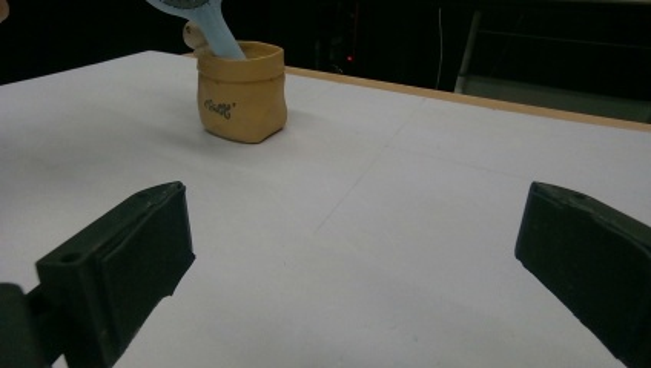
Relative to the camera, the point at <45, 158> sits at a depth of 0.284 m.
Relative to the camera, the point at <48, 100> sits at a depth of 0.396 m.
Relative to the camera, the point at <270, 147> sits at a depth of 0.304 m.
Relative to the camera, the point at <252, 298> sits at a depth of 0.170 m.
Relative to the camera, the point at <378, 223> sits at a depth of 0.219 m.
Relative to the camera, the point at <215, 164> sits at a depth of 0.279 m.
